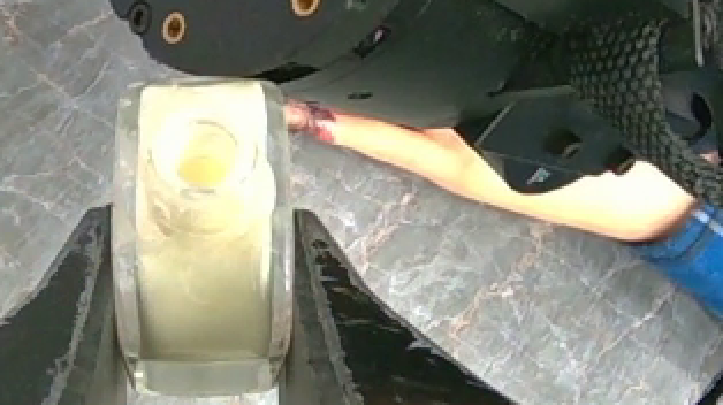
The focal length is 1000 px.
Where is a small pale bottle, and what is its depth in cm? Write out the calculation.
Pixel: (203, 242)
Edges: (202, 81), (202, 394)
Size in the image = 394 - 81 = 313 px
Actual size: about 4.0 cm
Distance = focal length * actual size / size in the image = 1000 * 4.0 / 313 = 12.8 cm
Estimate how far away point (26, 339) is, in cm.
9.4
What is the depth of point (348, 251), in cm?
36.5
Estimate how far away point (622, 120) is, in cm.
13.8
